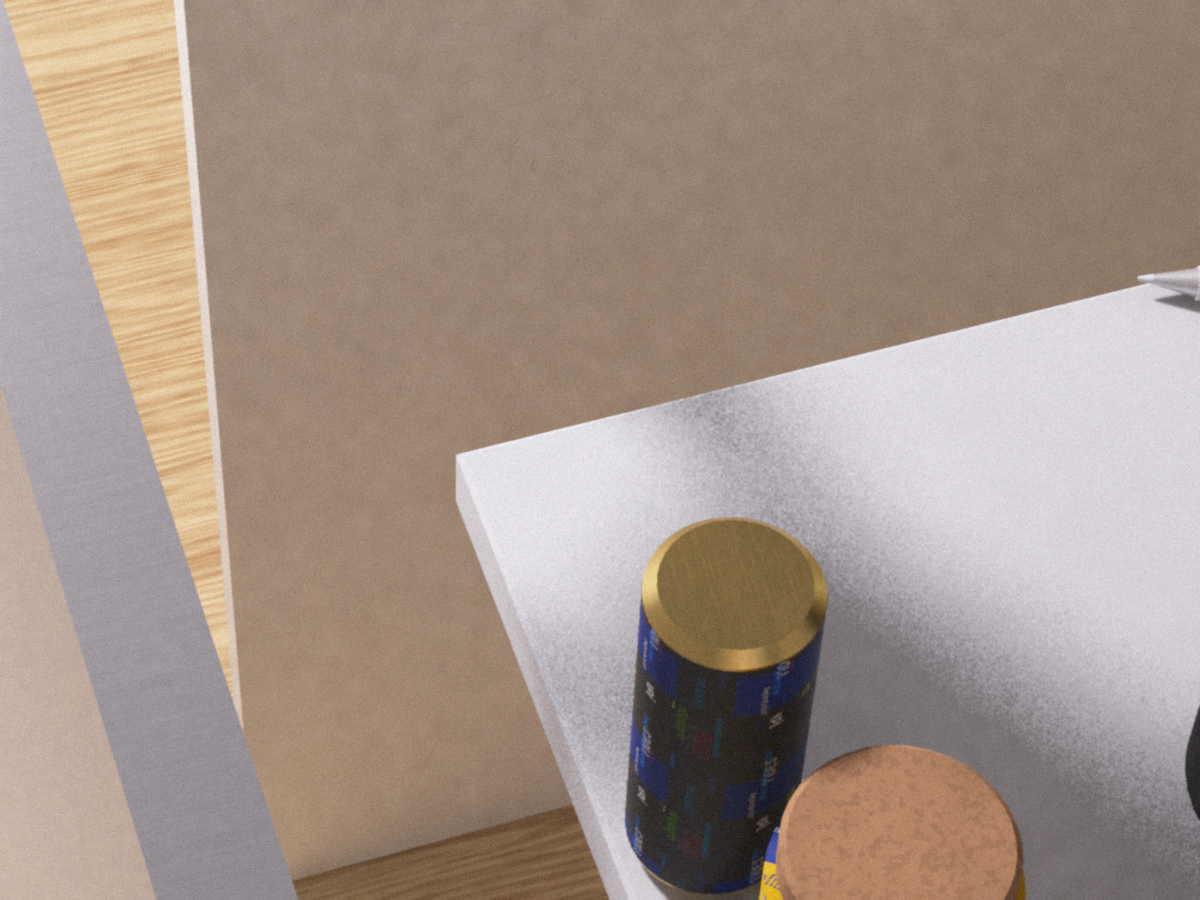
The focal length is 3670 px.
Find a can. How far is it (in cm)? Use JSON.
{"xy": [721, 700], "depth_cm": 104.3}
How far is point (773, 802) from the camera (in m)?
1.098
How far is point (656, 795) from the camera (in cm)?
109.9
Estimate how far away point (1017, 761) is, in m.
1.169
